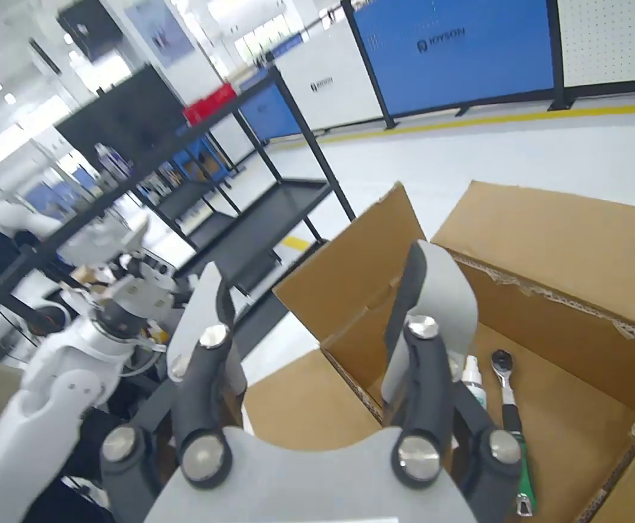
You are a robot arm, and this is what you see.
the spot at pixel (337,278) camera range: 0.382 m
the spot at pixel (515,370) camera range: 0.411 m
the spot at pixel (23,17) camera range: 2.888 m
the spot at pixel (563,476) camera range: 0.311 m
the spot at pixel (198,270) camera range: 0.922 m
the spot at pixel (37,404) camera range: 0.351 m
